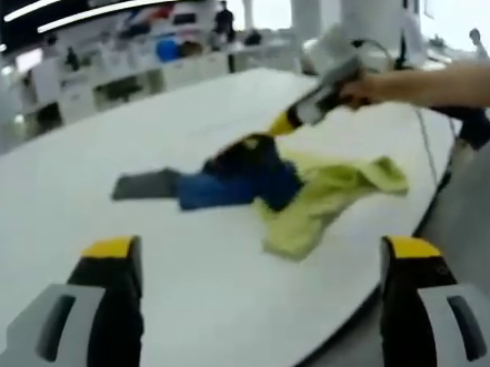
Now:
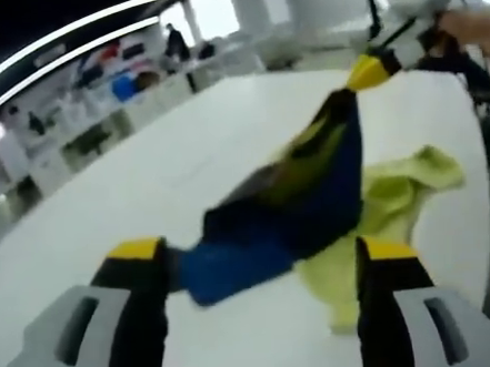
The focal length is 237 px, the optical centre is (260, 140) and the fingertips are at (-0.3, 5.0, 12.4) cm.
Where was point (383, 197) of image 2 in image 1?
[333, 176]
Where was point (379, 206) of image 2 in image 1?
[326, 179]
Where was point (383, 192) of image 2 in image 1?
[335, 173]
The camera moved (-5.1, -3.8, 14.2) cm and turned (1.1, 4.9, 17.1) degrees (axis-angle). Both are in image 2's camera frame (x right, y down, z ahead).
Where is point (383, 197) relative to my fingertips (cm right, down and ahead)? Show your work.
Match in image 1: (333, 176)
Lens distortion: too large to triangulate
Depth ≈ 28.0 cm
Right of the camera ≈ 16.6 cm
Down from the camera ≈ 7.7 cm
From the fingertips = (right, down, depth) - fingertips = (16.6, 7.7, 28.0) - (-0.3, 5.0, 12.4) = (16.9, 2.7, 15.6) cm
Would closing now pinch that exact spot? no
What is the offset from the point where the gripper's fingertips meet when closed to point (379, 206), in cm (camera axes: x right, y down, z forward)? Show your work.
Match in image 1: (326, 179)
Lens distortion: too large to triangulate
Depth ≈ 26.5 cm
Right of the camera ≈ 15.2 cm
Down from the camera ≈ 8.4 cm
From the fingertips = (right, down, depth) - fingertips = (15.2, 8.4, 26.5) - (-0.3, 5.0, 12.4) = (15.5, 3.4, 14.1) cm
Would closing now pinch that exact spot? no
